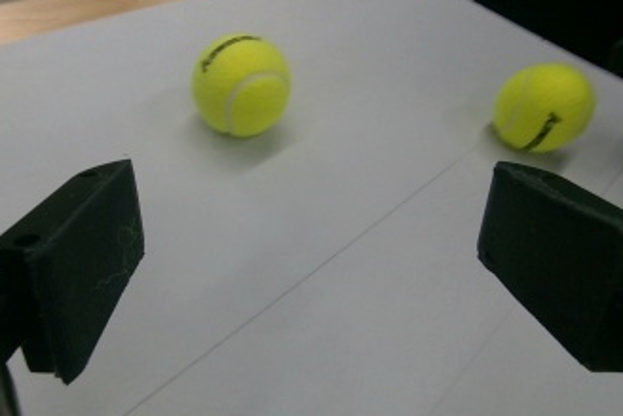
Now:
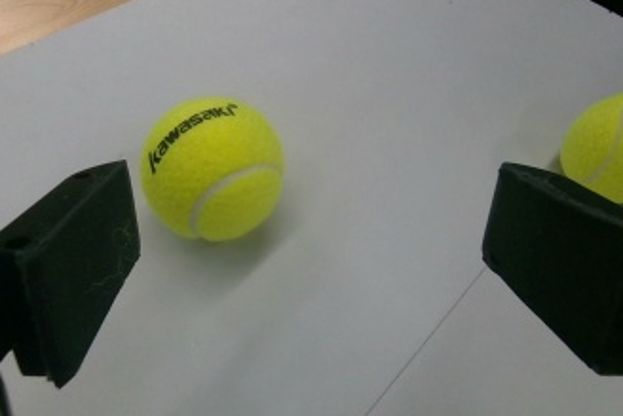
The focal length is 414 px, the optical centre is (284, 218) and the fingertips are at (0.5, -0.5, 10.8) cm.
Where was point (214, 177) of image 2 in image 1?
[245, 73]
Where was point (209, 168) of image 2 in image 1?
[243, 67]
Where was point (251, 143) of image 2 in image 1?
[271, 58]
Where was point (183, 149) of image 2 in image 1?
[226, 55]
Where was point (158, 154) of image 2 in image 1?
[209, 59]
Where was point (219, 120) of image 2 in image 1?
[250, 41]
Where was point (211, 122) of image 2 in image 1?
[245, 41]
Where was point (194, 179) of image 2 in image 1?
[232, 73]
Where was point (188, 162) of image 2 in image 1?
[230, 62]
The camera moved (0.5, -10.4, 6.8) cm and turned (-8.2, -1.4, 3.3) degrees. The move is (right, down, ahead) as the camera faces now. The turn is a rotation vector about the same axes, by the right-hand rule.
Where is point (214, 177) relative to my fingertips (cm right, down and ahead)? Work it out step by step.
In image 1: (245, 73)
Lens distortion: small
Corrected for the turn = (245, 73) rotated by (8.2, 1.4, -3.3) degrees = (242, 5)
Shift in y = 5 - 177 = -172 px
Pixels from centre = 5 - 218 = -213 px
Depth = (focal length * move down - pixels from centre * move ahead) / shift = (414 * (-10.4) - (-213) * 6.8) / (-172) = (-4305.6 - (-1448.4)) / (-172) = -2857.2 / (-172) = 16.6 cm
Right of the camera = (x - centre x) * depth / focal length = (214 - 284) * 16.6 / 414 = -2.8 cm
Down from the camera = (y - centre y) * depth / focal length = (177 - 218) * 16.6 / 414 = -1.6 cm
Offset = (right, down, depth) - fingertips = (-2.8, -1.6, 16.6) - (0.5, -0.5, 10.8) = (-3.3, -1.1, 5.8) cm
Between the fingers? no
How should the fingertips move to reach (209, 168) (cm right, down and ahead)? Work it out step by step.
In image 1: (243, 67)
Lens distortion: small
Corrected for the turn = (243, 67) rotated by (8.2, 1.4, -3.3) degrees = (240, -1)
Shift in y = -1 - 168 = -169 px
Pixels from centre = -1 - 218 = -219 px
Depth = (focal length * move down - pixels from centre * move ahead) / shift = (414 * (-10.4) - (-219) * 6.8) / (-169) = (-4305.6 - (-1489.2)) / (-169) = -2816.4 / (-169) = 16.7 cm
Right of the camera = (x - centre x) * depth / focal length = (209 - 284) * 16.7 / 414 = -3.0 cm
Down from the camera = (y - centre y) * depth / focal length = (168 - 218) * 16.7 / 414 = -2.0 cm
Offset = (right, down, depth) - fingertips = (-3.0, -2.0, 16.7) - (0.5, -0.5, 10.8) = (-3.5, -1.5, 5.9) cm
Between the fingers? no
